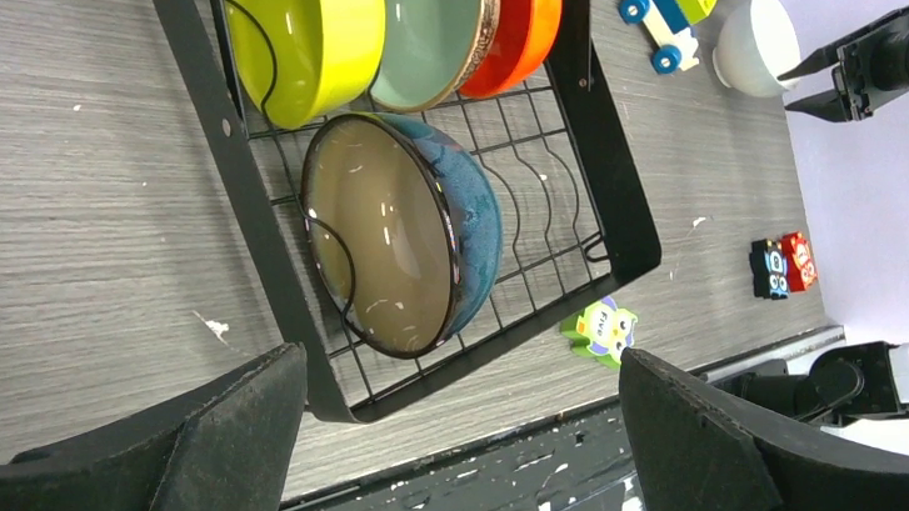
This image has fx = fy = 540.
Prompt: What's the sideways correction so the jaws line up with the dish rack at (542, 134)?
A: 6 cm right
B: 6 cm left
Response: A

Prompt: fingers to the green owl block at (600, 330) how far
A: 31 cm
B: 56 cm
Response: A

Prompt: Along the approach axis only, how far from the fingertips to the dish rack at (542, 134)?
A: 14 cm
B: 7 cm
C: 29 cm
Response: C

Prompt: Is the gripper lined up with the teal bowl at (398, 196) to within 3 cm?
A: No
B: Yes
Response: A

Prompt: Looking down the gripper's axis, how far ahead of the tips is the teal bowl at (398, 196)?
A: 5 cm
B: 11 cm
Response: B

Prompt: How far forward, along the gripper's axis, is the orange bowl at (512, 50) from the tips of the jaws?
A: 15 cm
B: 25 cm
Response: B

